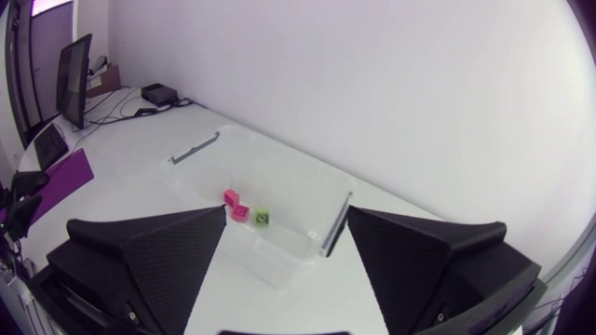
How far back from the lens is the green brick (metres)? around 0.427 m
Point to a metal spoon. There isn't a metal spoon in this view.
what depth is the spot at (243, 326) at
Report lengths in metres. around 0.257 m
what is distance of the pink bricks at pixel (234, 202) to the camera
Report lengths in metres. around 0.444 m
